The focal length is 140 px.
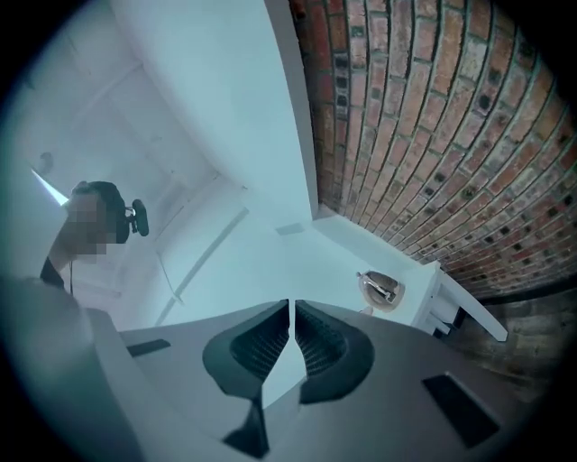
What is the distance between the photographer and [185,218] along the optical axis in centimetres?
151.4

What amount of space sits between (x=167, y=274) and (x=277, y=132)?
71.69 inches

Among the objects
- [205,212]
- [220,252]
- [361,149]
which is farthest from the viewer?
[205,212]

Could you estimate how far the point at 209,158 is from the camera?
147.9cm

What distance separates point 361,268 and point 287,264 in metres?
0.58

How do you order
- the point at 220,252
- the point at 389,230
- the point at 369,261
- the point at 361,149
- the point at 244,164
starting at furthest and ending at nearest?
the point at 220,252
the point at 244,164
the point at 369,261
the point at 389,230
the point at 361,149

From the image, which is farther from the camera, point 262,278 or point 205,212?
point 205,212

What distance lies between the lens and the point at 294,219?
1055mm

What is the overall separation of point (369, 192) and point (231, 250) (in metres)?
1.23

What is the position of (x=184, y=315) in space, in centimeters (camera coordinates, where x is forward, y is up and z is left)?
(104.9, -87.8, 109.9)

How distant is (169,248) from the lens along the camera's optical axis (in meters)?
1.37

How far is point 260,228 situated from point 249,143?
2.508 feet

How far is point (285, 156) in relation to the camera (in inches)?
23.65

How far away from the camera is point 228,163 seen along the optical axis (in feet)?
3.94

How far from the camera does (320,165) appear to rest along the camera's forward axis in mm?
701

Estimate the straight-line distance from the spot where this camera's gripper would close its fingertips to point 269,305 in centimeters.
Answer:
1.6

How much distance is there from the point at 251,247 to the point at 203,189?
3.994 feet

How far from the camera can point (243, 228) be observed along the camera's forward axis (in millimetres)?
1323

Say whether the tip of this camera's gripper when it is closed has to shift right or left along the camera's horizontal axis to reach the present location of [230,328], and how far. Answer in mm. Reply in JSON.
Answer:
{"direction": "left", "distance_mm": 26}

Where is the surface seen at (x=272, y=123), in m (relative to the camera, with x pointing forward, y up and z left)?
(0.463, 0.439, 0.072)

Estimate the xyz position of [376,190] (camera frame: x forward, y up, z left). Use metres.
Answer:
(0.568, 0.191, -0.411)

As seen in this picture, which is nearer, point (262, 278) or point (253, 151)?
point (253, 151)

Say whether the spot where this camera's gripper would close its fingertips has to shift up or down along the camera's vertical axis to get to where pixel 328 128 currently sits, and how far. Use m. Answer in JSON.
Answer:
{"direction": "up", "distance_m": 0.485}

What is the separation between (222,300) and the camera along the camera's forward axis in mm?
1052

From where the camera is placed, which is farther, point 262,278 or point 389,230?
point 262,278

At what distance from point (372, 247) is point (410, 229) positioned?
0.30 metres

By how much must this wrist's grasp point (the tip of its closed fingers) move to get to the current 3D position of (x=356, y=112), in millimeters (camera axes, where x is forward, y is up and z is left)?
(243, 463, -236)
